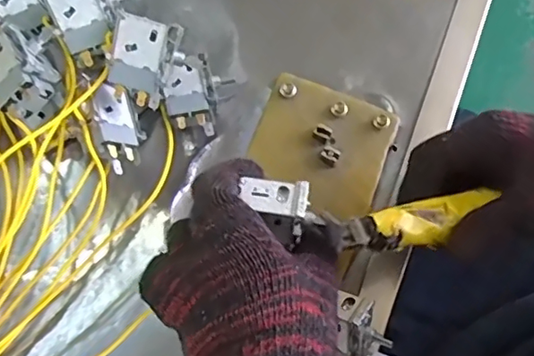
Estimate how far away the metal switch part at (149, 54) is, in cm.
35.7
